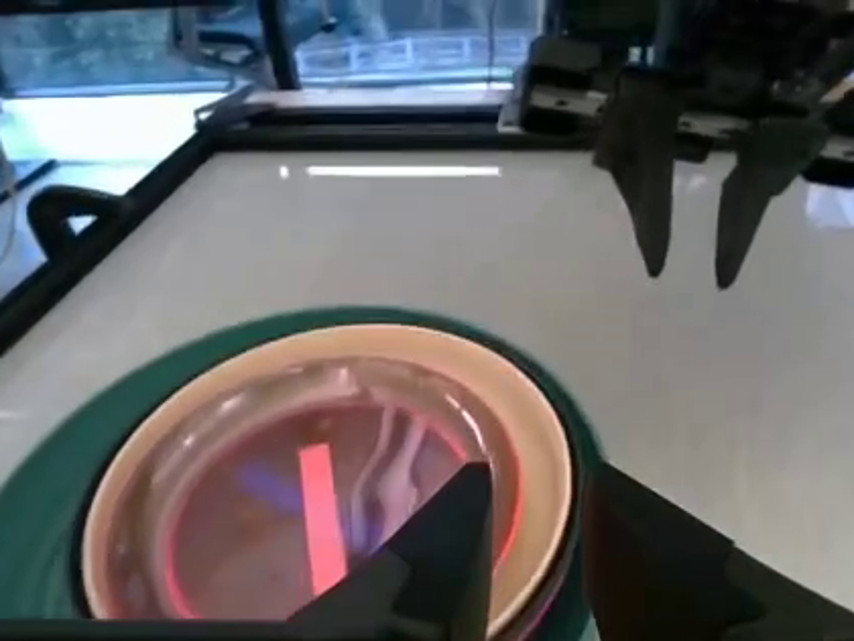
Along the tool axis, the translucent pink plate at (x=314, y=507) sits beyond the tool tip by 135 millimetres.
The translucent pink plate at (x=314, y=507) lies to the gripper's left.
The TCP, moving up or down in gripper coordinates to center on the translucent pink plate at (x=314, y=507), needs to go 87 millimetres down.
